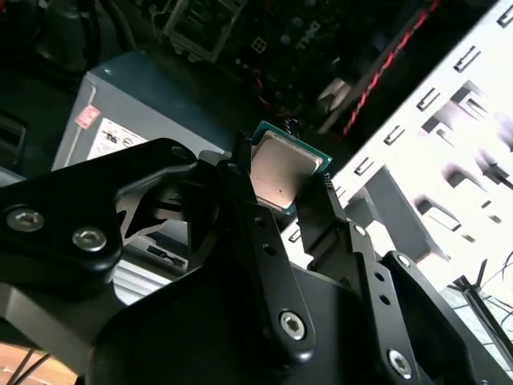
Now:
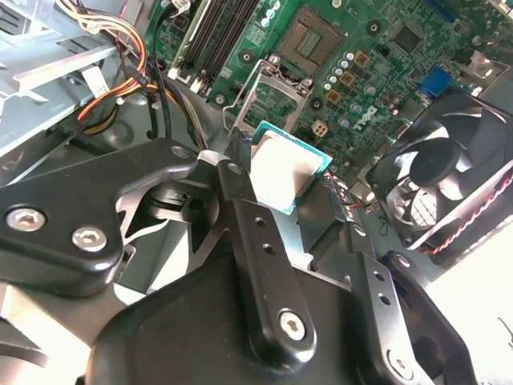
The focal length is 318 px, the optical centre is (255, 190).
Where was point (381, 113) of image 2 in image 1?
[325, 30]
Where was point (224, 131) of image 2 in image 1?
[157, 44]
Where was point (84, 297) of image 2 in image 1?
on the gripper
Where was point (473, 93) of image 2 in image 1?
out of view
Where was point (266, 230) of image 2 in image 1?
on the gripper
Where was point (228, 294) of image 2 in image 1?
on the gripper
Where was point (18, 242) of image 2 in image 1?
on the gripper
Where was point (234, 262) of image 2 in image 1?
on the gripper
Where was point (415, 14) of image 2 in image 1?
out of view
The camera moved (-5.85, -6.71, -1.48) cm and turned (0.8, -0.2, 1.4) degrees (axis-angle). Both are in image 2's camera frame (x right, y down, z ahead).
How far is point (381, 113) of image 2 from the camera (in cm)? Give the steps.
Match in image 1: (325, 30)
Lens distortion: small
Corrected for the turn = (325, 30) rotated by (-0.8, 0.2, -1.4) degrees = (322, 34)
Disparity in y = 34 − 113 = -79 px
Pixels from centre = 34 − 190 = -156 px
Depth = (focal length × move down − pixels from centre × move ahead) / disparity = (318 × (-6.71) − (-156) × (-1.48)) / (-79) = (-2133.78 − 230.88) / (-79) = -2364.66 / (-79) = 29.9 cm
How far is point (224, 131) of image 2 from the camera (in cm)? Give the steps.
Match in image 1: (157, 44)
Lens distortion: small
Corrected for the turn = (157, 44) rotated by (-0.8, 0.2, -1.4) degrees = (155, 52)
Disparity in y = 52 − 131 = -79 px
Pixels from centre = 52 − 190 = -138 px
Depth = (focal length × move down − pixels from centre × move ahead) / disparity = (318 × (-6.71) − (-138) × (-1.48)) / (-79) = (-2133.78 − 204.24) / (-79) = -2338.02 / (-79) = 29.6 cm
